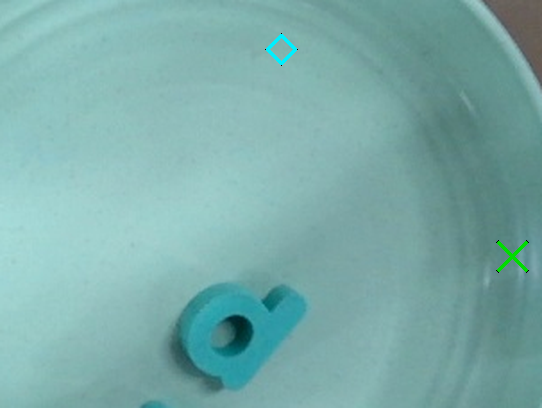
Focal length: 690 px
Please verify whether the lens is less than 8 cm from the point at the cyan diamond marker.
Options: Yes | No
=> No
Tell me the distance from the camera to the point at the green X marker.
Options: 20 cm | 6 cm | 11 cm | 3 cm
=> 20 cm
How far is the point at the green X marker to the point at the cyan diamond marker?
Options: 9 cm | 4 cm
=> 9 cm
